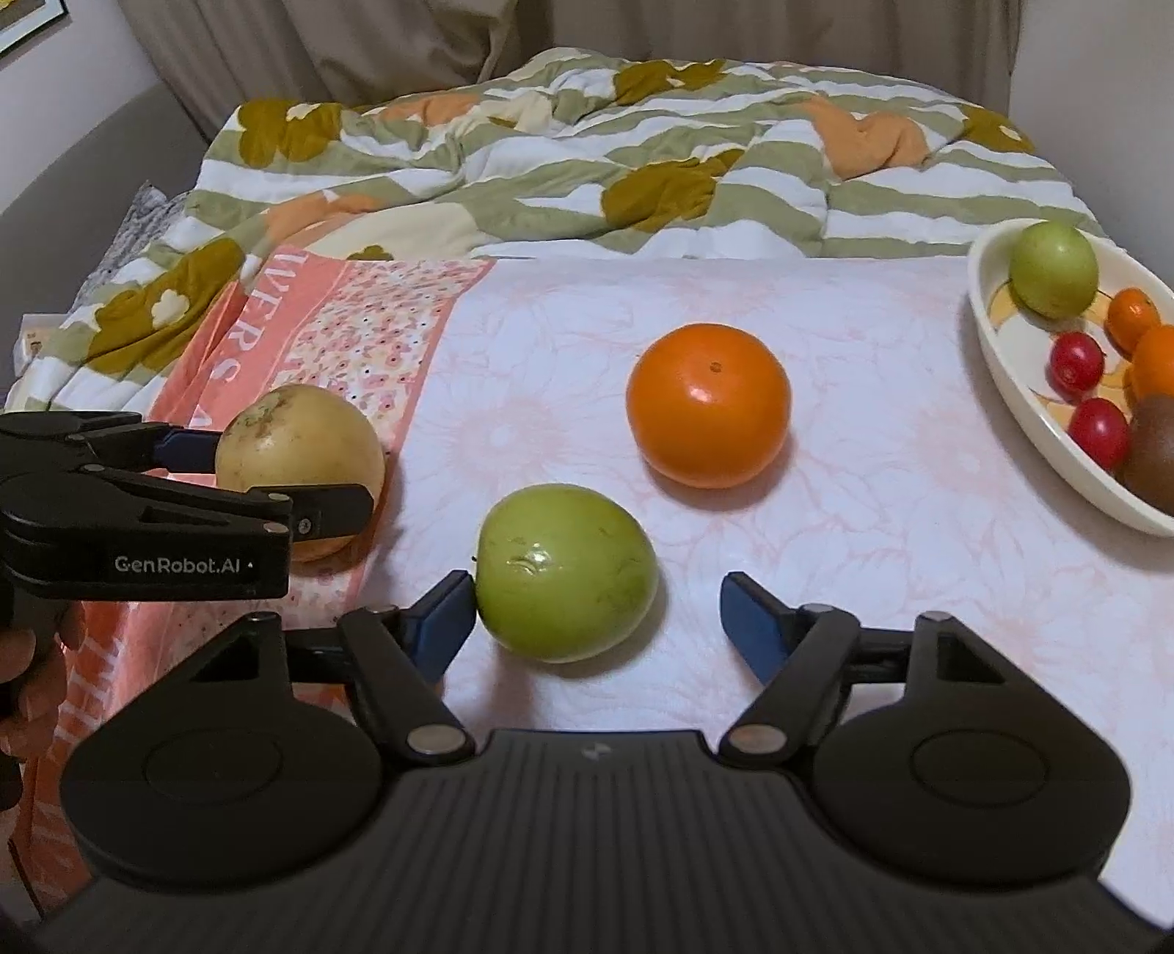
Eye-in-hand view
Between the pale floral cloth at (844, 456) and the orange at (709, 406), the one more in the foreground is the orange.
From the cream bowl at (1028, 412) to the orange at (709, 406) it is 13 cm.
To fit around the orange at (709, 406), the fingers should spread 6 cm.
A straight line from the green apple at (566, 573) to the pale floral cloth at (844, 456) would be 12 cm long.
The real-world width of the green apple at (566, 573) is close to 5 cm.
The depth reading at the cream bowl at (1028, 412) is 16 cm.
